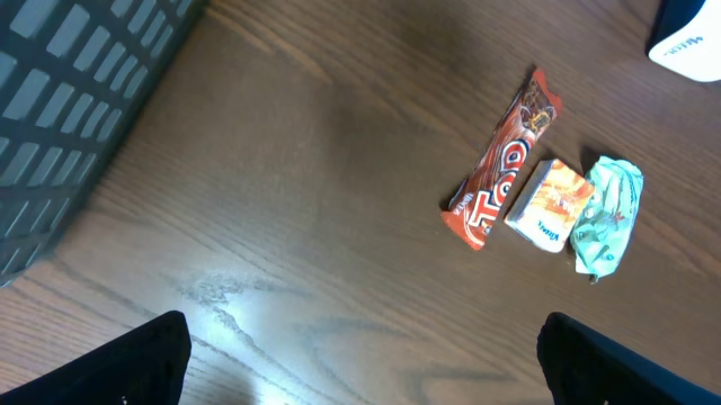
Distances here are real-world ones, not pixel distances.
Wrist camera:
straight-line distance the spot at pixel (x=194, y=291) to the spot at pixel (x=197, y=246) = 39mm
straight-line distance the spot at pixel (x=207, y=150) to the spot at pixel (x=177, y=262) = 101mm
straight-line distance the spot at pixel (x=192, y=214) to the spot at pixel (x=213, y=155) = 54mm
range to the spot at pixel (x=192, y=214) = 318mm
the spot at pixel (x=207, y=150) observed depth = 320mm
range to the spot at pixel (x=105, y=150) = 282mm
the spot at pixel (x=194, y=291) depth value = 317mm
